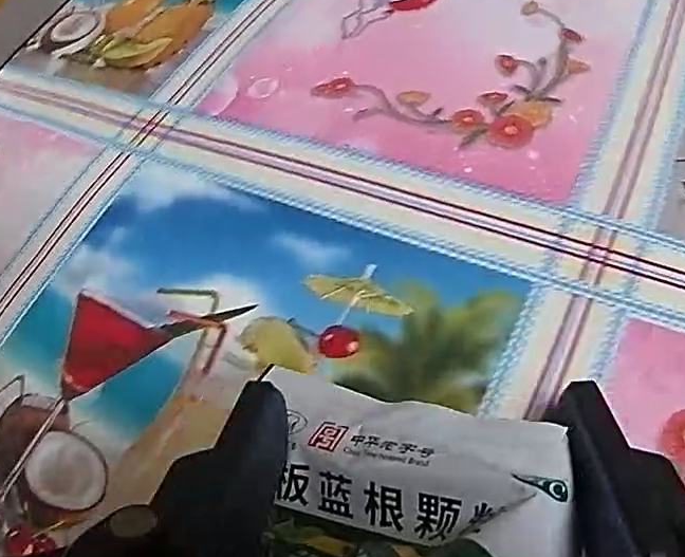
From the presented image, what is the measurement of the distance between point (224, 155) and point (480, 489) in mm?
128

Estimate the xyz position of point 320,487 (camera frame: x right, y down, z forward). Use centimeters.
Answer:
(-0.4, 3.5, 10.6)

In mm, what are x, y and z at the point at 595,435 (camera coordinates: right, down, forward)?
(40, 26, 97)

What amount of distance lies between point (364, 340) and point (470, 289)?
1.06 inches

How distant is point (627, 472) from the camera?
8.6cm

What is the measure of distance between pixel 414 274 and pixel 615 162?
0.202 ft

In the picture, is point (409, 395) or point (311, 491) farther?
point (409, 395)

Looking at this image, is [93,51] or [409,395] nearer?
[409,395]

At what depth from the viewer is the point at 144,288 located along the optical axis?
16.6 centimetres

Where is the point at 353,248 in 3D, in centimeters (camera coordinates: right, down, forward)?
(0.3, -0.7, 16.0)

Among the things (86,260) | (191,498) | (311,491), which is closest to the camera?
(191,498)

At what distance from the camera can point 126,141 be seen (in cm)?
20.4

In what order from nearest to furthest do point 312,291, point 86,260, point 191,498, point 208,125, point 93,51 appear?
point 191,498 < point 312,291 < point 86,260 < point 208,125 < point 93,51

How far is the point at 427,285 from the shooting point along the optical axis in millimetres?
149

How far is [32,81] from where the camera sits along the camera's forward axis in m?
0.24

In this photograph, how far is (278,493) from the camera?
0.11 m

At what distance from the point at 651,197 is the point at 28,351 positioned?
0.17 m

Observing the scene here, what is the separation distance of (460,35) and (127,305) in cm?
13.2

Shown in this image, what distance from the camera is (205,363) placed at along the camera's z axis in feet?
0.49

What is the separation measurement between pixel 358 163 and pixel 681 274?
0.291 ft

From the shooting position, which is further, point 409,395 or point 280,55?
point 280,55

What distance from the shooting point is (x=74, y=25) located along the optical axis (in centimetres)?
26.3

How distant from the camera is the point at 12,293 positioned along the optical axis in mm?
176
